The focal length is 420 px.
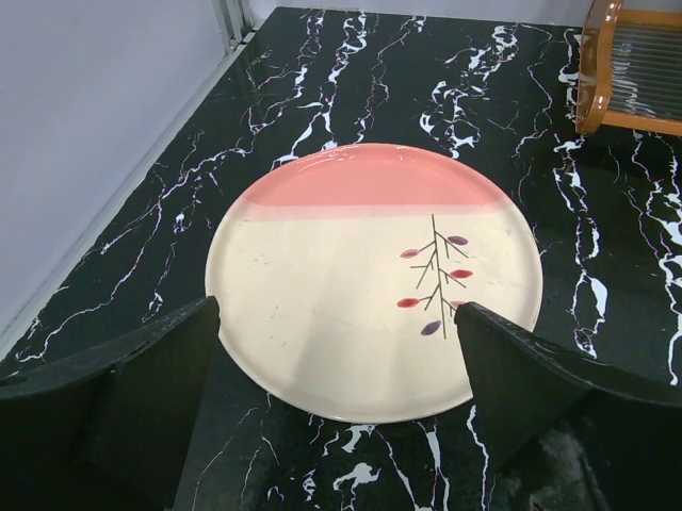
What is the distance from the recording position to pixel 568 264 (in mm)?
265

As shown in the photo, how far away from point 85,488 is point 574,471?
8.9 centimetres

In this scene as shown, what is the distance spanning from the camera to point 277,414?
0.223 metres

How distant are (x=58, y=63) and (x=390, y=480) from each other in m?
0.374

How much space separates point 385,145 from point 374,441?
0.213 metres

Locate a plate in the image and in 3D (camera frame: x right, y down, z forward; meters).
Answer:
[372, 277], at (0.019, 0.011, 0.261)

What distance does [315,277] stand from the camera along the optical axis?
0.864 feet

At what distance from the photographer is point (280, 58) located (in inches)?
17.23

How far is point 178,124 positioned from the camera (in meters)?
0.384

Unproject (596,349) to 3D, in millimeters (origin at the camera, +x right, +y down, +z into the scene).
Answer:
(143, 51, 232)

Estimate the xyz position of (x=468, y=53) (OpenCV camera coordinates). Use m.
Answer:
(0.127, -0.209, 0.418)

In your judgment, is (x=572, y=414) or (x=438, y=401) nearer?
(x=572, y=414)

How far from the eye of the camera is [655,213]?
28.5 cm

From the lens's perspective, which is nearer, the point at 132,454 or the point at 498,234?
the point at 132,454

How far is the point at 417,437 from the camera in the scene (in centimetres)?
21.2

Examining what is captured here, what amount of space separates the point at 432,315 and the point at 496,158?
0.157 meters

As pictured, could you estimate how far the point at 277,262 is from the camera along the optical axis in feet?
0.889

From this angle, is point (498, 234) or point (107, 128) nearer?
point (498, 234)
